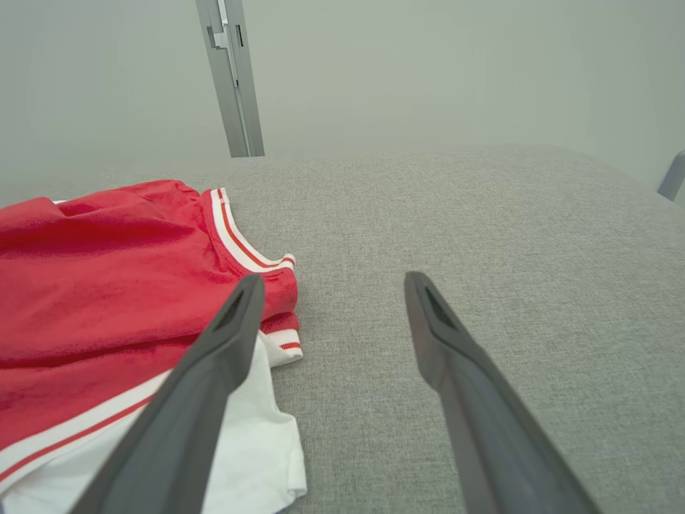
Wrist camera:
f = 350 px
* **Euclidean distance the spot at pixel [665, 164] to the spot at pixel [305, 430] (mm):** 1058
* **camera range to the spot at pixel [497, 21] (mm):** 645
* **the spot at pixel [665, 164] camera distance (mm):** 835
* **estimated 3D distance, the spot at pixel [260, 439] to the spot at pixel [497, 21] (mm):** 777
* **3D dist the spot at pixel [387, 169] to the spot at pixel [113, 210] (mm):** 283
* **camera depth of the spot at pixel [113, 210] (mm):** 235
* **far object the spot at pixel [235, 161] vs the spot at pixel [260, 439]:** spot at pixel [235, 161]
